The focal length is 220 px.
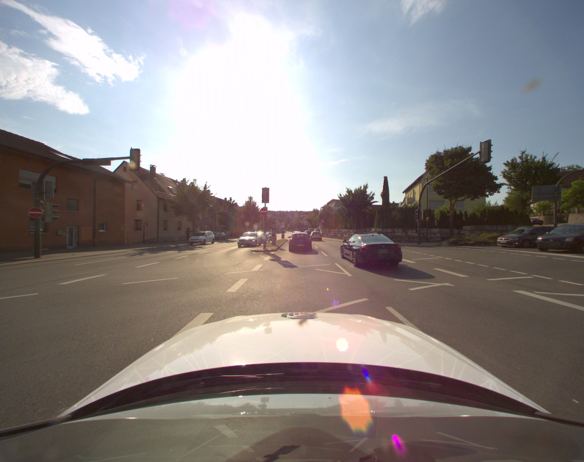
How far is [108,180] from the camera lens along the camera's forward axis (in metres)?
22.3

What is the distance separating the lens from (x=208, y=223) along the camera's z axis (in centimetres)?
4417

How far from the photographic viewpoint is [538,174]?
2503 cm

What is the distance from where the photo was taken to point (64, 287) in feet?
20.4

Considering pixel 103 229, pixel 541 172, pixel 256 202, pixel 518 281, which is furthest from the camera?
pixel 256 202

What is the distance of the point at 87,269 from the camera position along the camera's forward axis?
9135mm

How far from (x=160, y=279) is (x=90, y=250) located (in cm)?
1666

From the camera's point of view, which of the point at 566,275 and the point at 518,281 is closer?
the point at 518,281

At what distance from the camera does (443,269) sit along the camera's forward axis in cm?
818

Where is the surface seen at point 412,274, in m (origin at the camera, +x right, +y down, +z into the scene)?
(3.96, 1.49, 7.44)

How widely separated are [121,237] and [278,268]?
77.4 feet

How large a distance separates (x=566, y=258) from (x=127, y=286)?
56.7ft

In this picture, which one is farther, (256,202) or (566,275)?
(256,202)

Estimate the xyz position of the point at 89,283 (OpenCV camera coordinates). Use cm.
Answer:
(-623, 161, 659)

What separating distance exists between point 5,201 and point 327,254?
71.0 ft

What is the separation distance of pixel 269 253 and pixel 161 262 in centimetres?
643

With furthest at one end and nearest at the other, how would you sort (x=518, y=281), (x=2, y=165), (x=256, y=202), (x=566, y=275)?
(x=256, y=202) > (x=2, y=165) > (x=566, y=275) > (x=518, y=281)

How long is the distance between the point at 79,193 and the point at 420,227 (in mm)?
31293

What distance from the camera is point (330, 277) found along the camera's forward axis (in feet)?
23.2

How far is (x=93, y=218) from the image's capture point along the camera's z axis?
20690 millimetres

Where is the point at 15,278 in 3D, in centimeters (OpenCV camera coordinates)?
(-969, 165, 755)

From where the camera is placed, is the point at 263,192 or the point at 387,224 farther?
the point at 387,224

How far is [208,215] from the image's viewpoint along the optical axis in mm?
44212
